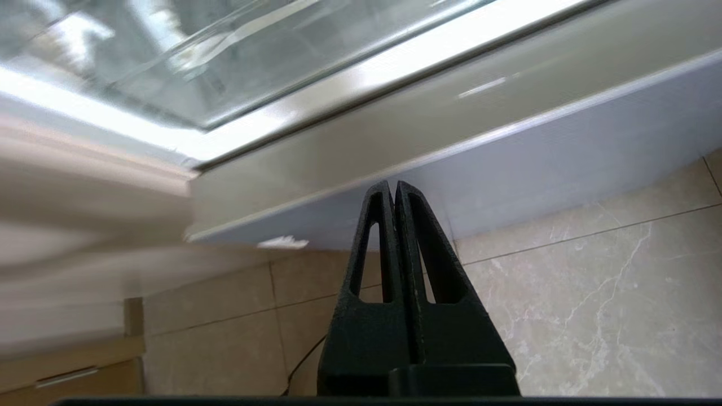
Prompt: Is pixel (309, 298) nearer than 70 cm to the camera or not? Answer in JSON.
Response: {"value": false}

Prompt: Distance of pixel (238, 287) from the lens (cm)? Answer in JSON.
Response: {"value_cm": 118.5}

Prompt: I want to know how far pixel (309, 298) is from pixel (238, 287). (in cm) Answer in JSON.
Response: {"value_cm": 26.8}

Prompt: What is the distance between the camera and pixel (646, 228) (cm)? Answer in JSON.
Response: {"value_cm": 81.4}

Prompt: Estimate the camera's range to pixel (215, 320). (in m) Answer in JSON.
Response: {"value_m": 1.205}

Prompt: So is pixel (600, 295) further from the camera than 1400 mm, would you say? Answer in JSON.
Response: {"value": false}

